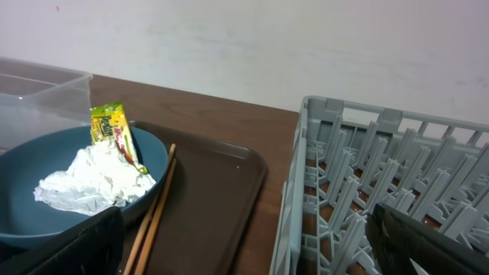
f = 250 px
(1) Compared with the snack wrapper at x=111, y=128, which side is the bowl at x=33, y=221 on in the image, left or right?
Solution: Left
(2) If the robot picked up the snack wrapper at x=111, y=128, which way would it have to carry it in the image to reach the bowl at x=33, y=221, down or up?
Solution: Down
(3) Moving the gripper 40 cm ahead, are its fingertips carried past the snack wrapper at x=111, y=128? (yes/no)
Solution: Yes
